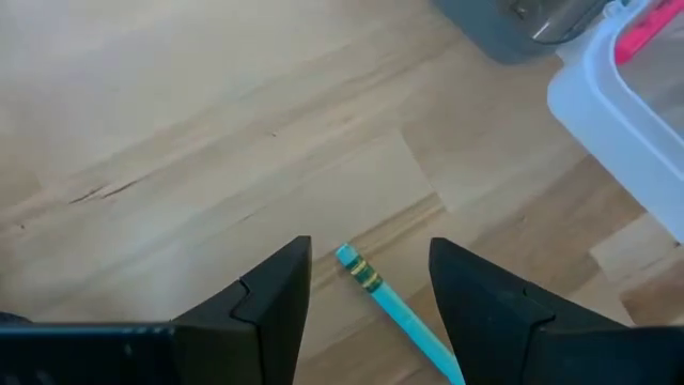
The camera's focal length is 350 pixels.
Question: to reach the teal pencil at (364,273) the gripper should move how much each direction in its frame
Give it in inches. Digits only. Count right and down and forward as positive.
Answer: -0.1, +0.8, +0.8

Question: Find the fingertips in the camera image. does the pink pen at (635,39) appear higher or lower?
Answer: higher

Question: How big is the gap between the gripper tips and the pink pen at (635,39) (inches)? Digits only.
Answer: 6.3

